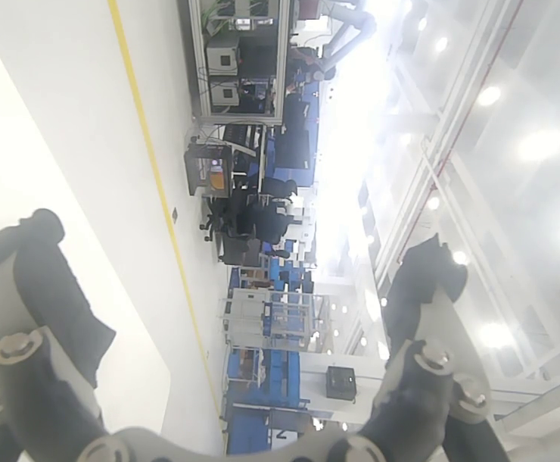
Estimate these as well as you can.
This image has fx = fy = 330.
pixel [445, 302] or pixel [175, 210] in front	Pixel [445, 302]
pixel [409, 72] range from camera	6.29 m
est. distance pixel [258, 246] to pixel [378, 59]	3.68 m
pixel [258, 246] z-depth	4.76 m
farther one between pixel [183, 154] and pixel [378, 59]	Pixel [378, 59]
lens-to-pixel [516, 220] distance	5.34 m
